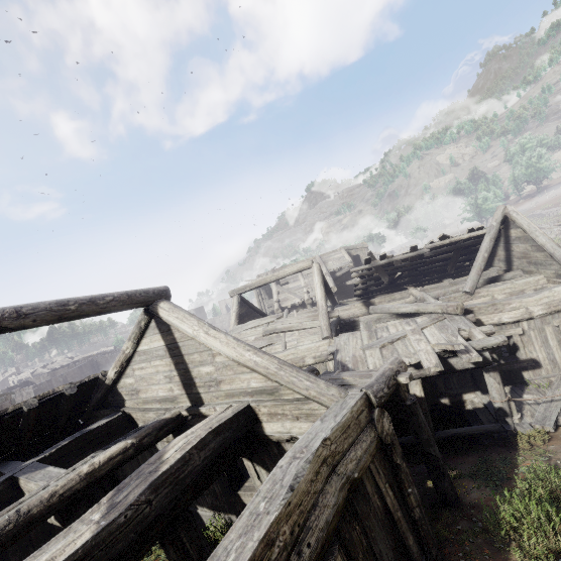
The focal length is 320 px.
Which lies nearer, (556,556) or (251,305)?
(556,556)

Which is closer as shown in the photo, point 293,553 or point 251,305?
point 293,553

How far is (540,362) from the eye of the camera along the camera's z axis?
36.8ft

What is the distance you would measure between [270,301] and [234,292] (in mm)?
17872

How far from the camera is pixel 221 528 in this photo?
7452 millimetres

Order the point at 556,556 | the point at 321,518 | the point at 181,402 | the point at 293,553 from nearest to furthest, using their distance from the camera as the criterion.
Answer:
the point at 293,553
the point at 321,518
the point at 556,556
the point at 181,402

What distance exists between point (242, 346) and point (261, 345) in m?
7.68

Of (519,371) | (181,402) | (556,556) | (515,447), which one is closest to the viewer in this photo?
(556,556)

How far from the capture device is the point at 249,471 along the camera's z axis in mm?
6781

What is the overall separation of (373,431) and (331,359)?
25.8 feet

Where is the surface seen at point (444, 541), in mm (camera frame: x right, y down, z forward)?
(3207, 5113, 6088)

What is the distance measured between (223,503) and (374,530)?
4.70 meters

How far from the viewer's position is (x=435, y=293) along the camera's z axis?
15728 mm

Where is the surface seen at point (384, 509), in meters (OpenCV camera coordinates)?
(1.55, 3.39, 4.64)

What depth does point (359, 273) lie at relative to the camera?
1793cm

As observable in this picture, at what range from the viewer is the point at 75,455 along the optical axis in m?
7.32

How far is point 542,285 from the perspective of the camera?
43.4 feet

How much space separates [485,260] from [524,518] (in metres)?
10.9

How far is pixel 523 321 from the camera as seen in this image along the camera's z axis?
37.0 ft

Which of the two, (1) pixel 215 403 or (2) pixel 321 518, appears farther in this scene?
(1) pixel 215 403

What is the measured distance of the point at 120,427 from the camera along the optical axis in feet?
26.9

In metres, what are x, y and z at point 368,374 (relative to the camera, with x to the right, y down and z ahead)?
(1.92, 2.07, 6.89)

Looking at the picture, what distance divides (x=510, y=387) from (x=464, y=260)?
889 centimetres
